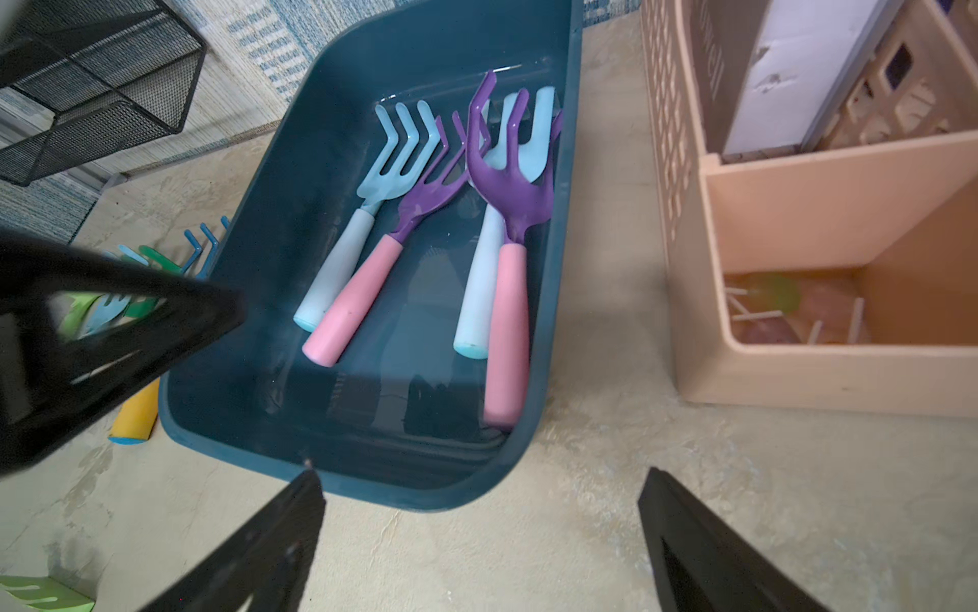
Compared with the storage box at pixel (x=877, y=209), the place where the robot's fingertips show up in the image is lower.
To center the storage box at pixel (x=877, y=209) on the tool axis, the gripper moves 150 millimeters right and 60 millimeters up.
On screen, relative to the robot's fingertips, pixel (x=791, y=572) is lower.
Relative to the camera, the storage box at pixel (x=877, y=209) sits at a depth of 131 millimeters.
